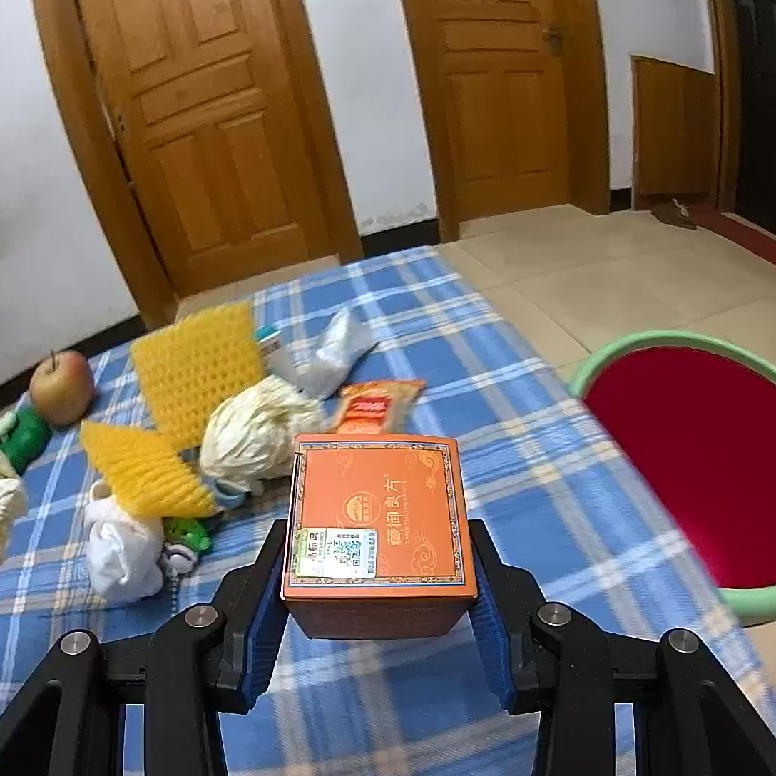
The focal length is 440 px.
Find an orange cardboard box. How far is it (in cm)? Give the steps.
Position in the image: (378, 555)
Opposite edges: (289, 535), (468, 538)
Size in the image = sqrt((468 - 289)^2 + (538 - 535)^2) = 179 px
Physical size ≈ 4.1 cm
Distance from the camera = focal length * physical size / size in the image = 440 * 4.1 / 179 = 10.1 cm
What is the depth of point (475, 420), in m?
0.261
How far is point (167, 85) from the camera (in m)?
1.275
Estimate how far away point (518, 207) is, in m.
2.030
